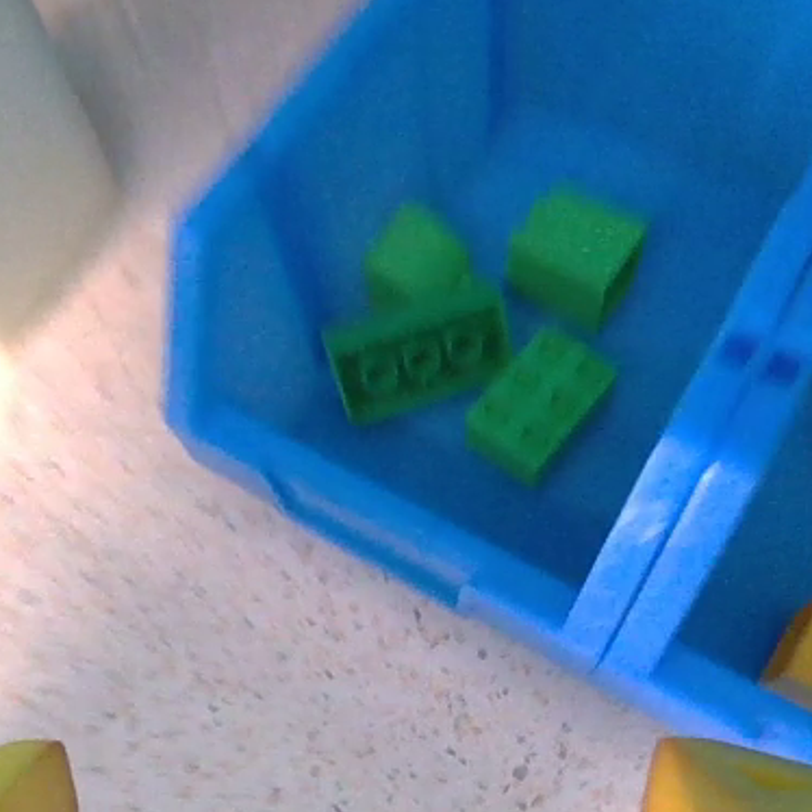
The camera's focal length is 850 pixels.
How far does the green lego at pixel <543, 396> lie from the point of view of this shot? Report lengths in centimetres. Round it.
30cm.
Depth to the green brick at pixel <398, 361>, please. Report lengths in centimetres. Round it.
30cm.
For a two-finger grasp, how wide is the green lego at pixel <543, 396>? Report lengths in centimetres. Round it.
3cm.
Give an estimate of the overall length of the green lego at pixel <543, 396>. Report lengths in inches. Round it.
2in.
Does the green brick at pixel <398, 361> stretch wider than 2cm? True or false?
True.
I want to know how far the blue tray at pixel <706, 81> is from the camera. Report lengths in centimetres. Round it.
33cm.
